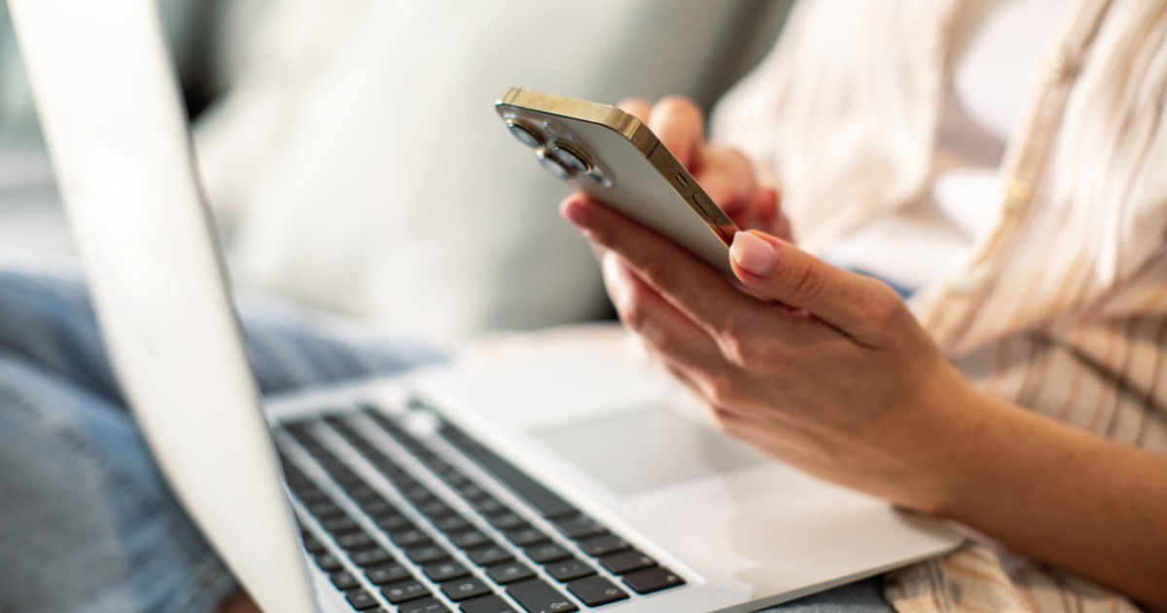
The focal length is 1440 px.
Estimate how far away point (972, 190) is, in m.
0.640
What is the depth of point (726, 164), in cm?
59.6
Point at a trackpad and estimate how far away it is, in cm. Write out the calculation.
Location: (647, 449)
Opposite edges: (532, 434), (765, 460)
Apparent size = √((765 - 532)² + (460 - 434)²) = 234 px
True size ≈ 9.7 cm
Depth = focal length × true size / apparent size = 1440 × 9.7 / 234 = 59.7 cm
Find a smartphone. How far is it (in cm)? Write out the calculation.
Location: (618, 167)
Opposite edges: (507, 92), (728, 241)
Apparent size = √((728 - 507)² + (241 - 92)²) = 267 px
True size ≈ 8.0 cm
Depth = focal length × true size / apparent size = 1440 × 8.0 / 267 = 43.1 cm
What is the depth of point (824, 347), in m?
0.470
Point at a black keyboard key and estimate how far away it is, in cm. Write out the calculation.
Location: (510, 475)
Opposite edges: (442, 427), (577, 513)
Apparent size = √((577 - 442)² + (513 - 427)²) = 160 px
True size ≈ 6.2 cm
Depth = focal length × true size / apparent size = 1440 × 6.2 / 160 = 55.8 cm
